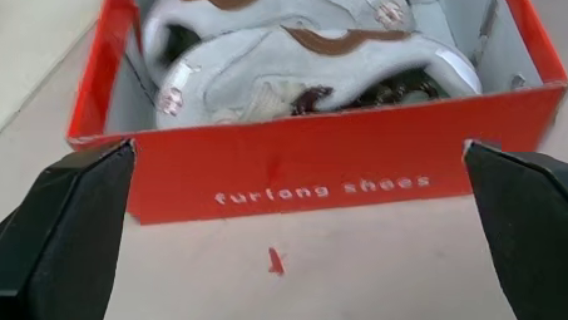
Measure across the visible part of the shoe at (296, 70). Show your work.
Real size: about 14.2 cm
Opposite edges: (161, 87), (456, 50)
Apparent size = sqrt((456 - 161)^2 + (87 - 50)^2) = 297 px
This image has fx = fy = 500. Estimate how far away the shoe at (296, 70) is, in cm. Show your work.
Distance = focal length * real size / apparent size = 500 * 14.2 / 297 = 23.9 cm
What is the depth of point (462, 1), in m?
0.28
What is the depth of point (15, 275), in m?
0.06
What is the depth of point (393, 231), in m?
0.24
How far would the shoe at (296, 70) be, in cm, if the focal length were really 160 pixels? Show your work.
Distance = focal length * real size / apparent size = 160 * 14.2 / 297 = 7.6 cm
